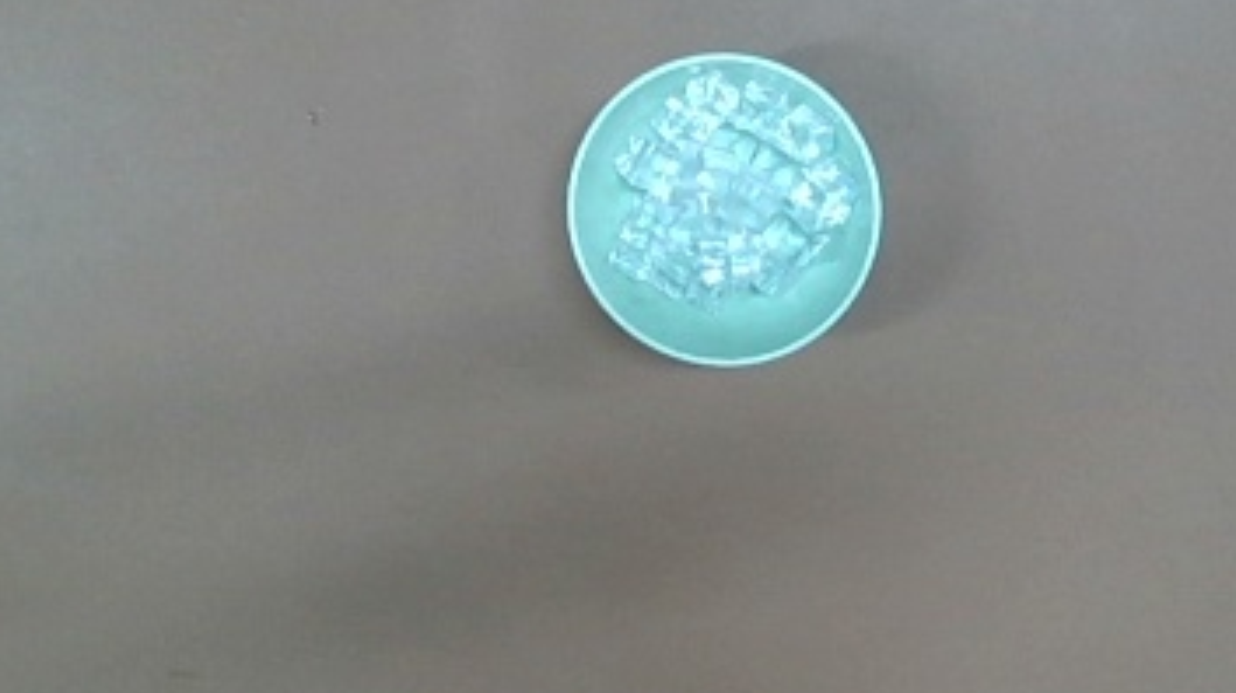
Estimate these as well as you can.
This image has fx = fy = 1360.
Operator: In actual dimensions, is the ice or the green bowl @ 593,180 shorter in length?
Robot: ice
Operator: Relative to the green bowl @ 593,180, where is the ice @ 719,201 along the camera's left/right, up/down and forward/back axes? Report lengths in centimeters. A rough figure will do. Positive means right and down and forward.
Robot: [5, 1, 1]
